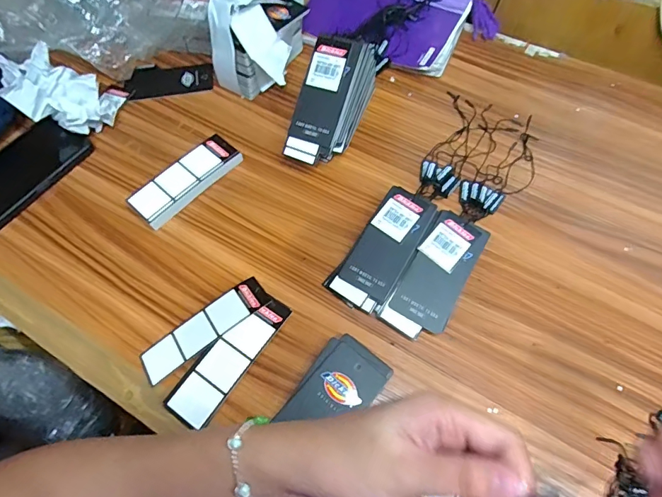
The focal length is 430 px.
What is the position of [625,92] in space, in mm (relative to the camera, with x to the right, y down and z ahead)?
(352, -186, 512)

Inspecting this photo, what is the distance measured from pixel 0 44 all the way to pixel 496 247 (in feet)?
1.89

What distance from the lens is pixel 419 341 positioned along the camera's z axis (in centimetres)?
37.5

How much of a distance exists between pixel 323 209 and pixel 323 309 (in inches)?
4.25

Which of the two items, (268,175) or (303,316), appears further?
(268,175)

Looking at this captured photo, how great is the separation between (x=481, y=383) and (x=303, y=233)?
0.21 meters

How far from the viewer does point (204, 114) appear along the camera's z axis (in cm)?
51.8

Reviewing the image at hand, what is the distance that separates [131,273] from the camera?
422mm

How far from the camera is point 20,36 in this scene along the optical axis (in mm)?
475

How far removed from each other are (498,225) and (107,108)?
447mm

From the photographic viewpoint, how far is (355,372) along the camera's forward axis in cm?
34.9

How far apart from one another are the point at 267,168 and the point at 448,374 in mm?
278

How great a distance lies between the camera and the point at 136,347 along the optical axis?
0.38 metres

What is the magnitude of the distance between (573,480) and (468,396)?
93mm

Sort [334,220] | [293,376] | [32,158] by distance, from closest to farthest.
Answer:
[293,376] < [334,220] < [32,158]

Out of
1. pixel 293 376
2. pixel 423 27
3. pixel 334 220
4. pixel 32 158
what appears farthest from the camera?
pixel 423 27

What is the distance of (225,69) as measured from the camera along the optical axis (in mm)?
498

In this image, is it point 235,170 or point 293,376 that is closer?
point 293,376

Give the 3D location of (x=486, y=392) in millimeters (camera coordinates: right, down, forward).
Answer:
(130, 120, 358)

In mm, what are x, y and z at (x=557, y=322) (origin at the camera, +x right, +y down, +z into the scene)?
(203, 66, 383)

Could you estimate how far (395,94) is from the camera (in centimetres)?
52.1

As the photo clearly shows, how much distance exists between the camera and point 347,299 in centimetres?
39.5

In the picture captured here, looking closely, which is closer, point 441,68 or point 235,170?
point 235,170
